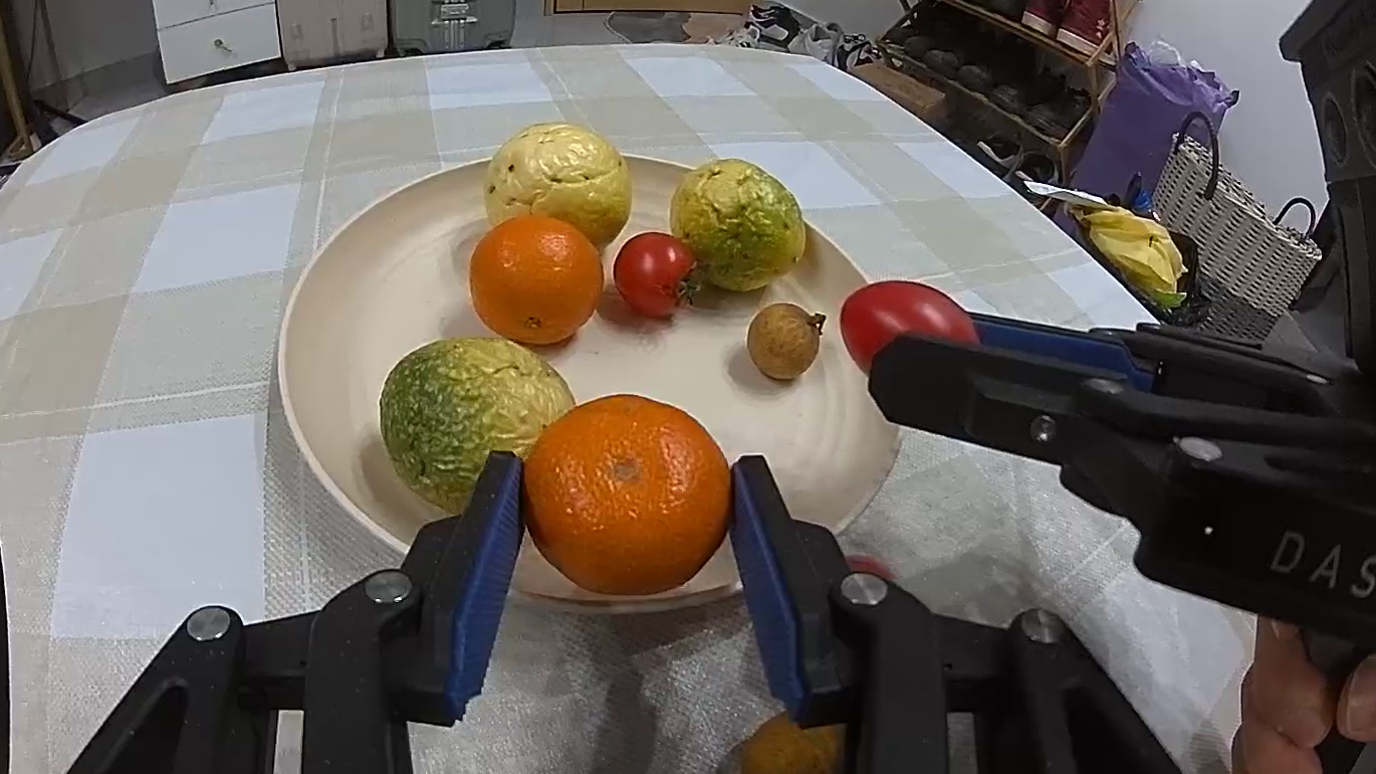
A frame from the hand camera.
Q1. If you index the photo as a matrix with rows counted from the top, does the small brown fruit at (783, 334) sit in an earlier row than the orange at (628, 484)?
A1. Yes.

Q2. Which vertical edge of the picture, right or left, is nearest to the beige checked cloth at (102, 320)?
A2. Left.

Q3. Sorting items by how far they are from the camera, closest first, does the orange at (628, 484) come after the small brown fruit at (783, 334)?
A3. No.

